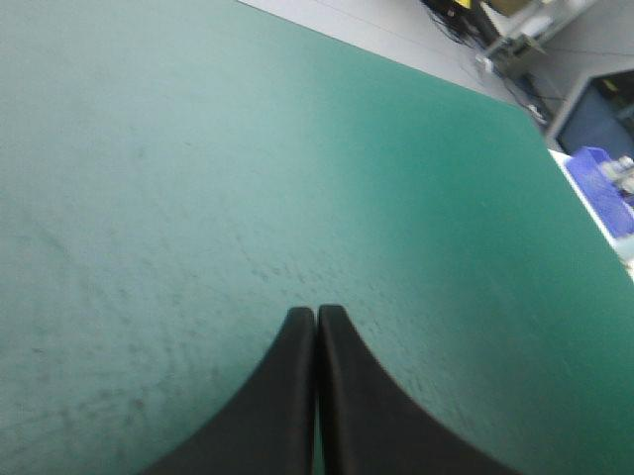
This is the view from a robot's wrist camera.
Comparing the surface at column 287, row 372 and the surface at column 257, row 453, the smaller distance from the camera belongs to the surface at column 257, row 453.
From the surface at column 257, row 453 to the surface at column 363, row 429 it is 1.5 cm.
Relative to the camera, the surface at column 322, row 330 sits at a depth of 10.2 cm.
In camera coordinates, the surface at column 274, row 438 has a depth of 6.6 cm.
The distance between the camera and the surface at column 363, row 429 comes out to 6.8 cm.
